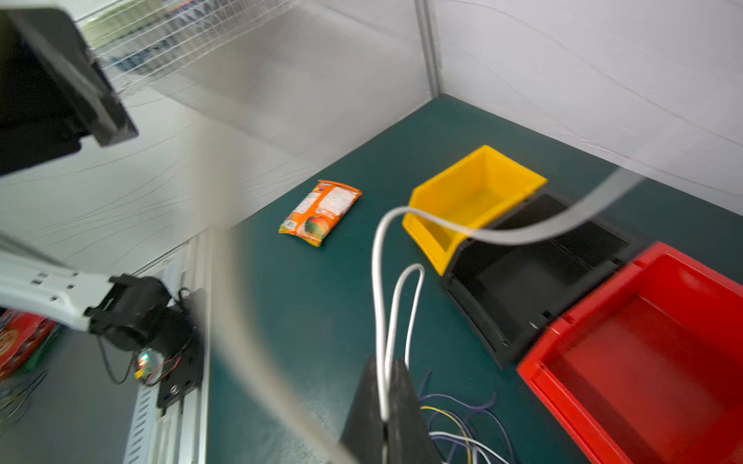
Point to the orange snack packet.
<321, 211>

